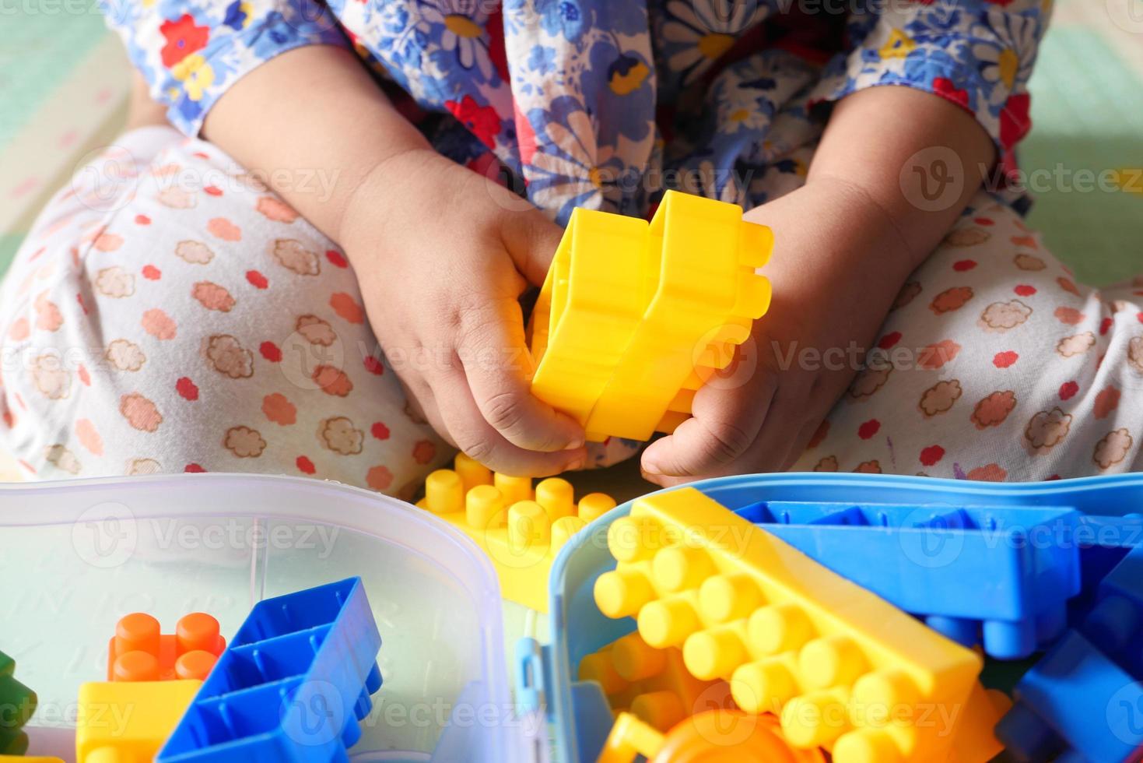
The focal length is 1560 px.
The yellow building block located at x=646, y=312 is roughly 5cm across.
